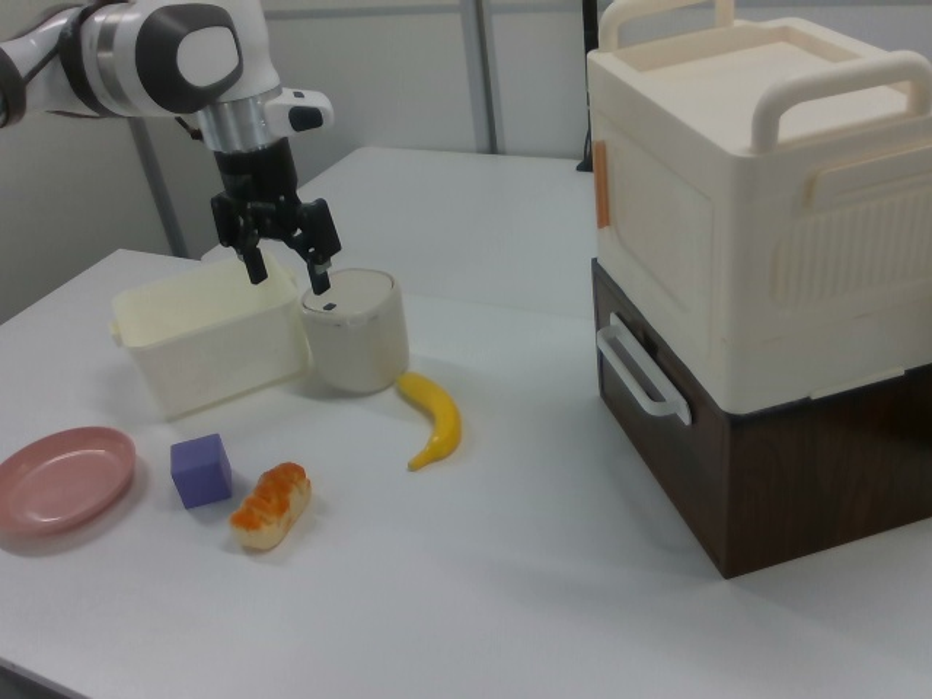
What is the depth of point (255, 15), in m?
0.820
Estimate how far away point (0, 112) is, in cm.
72.9
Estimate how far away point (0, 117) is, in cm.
73.1
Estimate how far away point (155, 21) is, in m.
0.729
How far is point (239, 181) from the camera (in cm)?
87.9
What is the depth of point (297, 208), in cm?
90.2
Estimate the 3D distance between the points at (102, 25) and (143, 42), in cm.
5.0
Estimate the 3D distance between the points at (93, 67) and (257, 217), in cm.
22.7
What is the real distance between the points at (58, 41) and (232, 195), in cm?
20.7
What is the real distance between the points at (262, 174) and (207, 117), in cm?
7.3
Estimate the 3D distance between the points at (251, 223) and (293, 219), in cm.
5.2
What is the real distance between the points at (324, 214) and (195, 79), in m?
0.195
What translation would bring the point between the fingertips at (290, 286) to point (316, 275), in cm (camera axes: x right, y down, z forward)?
3.6, -0.8, -4.1
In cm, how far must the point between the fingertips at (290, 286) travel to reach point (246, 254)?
6.0
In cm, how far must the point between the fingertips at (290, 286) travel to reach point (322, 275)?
6.1
